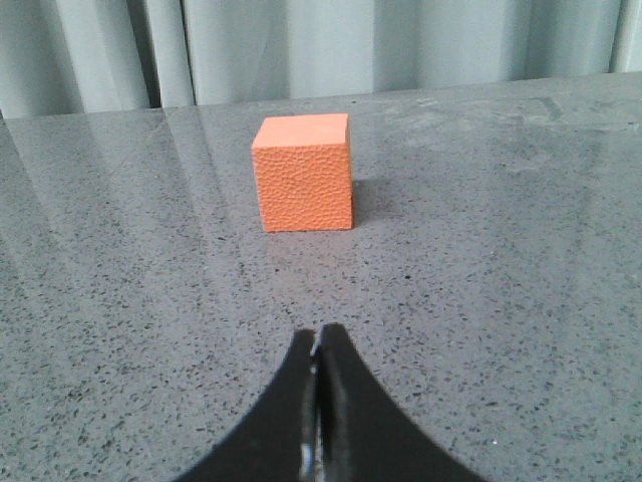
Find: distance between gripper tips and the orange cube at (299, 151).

About 19.8 cm

